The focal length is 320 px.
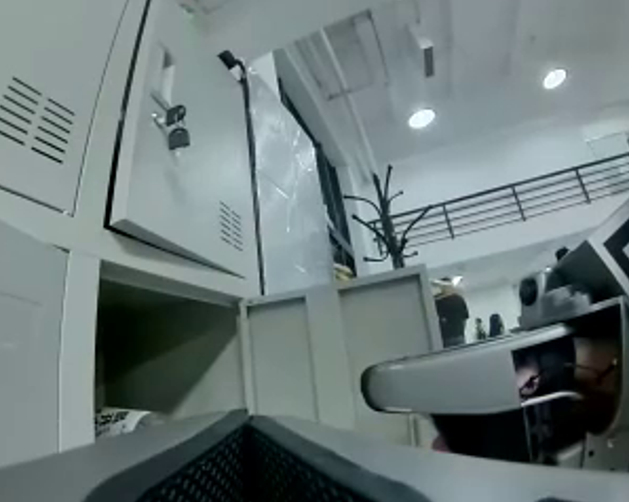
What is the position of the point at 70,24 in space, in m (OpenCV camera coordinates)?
(-0.239, -0.240, 0.225)

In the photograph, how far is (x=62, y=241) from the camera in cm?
19.6

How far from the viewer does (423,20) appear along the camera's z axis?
145.27 inches

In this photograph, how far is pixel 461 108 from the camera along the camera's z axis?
16.673 feet

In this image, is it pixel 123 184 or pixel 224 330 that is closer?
pixel 123 184

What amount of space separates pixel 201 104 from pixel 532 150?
22.419 ft

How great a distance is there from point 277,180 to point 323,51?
157.93 inches

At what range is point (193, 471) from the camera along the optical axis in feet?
0.209

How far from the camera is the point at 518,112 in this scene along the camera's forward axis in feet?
16.916

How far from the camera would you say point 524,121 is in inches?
210.35

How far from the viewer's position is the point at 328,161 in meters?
5.808

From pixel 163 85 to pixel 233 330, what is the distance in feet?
1.220

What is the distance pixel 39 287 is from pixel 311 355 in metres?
0.318

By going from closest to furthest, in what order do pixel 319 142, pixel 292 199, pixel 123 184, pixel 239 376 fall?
pixel 123 184, pixel 239 376, pixel 292 199, pixel 319 142

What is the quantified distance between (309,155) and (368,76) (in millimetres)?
4293

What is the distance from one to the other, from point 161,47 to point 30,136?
23.6cm

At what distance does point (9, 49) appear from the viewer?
161mm

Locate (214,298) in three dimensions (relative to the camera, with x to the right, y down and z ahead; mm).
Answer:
(-130, 63, 399)

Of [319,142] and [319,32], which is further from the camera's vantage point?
[319,142]

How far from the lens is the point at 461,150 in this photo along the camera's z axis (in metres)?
5.962

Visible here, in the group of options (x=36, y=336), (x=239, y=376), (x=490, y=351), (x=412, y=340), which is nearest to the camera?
(x=490, y=351)

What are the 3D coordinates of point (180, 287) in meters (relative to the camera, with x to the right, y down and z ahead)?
(-0.150, 0.042, 0.334)
